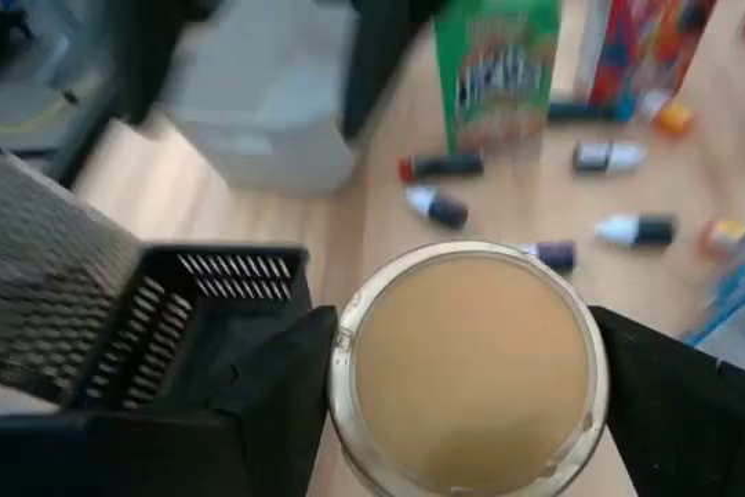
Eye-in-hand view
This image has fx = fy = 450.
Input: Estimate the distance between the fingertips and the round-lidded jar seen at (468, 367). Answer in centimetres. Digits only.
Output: 2.2
